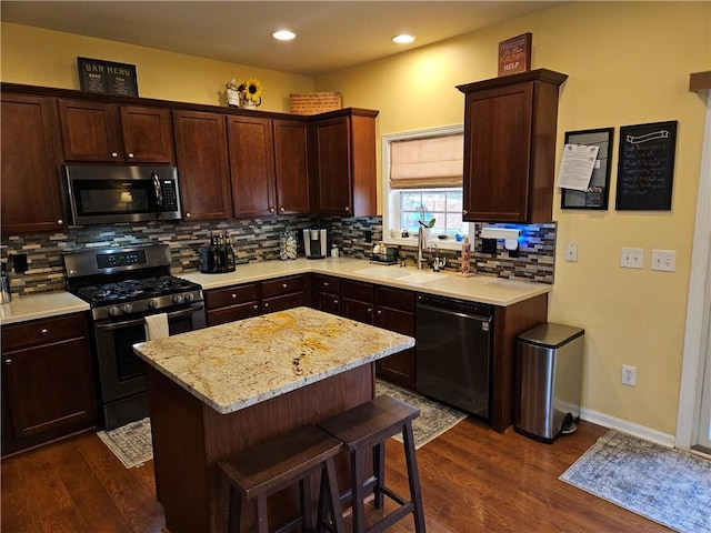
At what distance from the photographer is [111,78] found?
3.37m

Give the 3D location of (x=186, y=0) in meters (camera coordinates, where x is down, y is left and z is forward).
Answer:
(-1.61, 1.02, 2.75)

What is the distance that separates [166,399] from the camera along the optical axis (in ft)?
6.23

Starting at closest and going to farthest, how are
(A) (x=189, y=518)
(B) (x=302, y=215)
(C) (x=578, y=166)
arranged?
(A) (x=189, y=518) < (C) (x=578, y=166) < (B) (x=302, y=215)

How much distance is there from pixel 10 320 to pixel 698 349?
3955 mm

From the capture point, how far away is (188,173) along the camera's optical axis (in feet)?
12.1

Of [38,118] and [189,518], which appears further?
[38,118]

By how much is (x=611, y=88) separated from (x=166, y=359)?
288cm

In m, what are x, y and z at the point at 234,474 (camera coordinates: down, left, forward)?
(0.70, 0.41, 1.53)

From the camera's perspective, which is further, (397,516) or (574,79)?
(574,79)

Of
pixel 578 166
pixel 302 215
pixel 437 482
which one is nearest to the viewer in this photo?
pixel 437 482

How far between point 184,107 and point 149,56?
54 centimetres

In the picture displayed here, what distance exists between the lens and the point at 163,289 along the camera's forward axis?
3.25 m

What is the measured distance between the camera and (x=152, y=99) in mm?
3453

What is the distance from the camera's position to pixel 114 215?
3309 mm

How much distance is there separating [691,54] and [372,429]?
2563 millimetres

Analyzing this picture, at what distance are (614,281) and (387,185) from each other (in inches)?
81.8

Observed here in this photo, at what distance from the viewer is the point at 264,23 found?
3.16 m

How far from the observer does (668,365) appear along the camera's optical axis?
268 cm

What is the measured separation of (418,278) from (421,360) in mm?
638

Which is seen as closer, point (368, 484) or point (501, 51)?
point (368, 484)

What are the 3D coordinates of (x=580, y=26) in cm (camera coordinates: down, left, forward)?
(-150, -140, 283)

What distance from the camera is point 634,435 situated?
9.26 feet
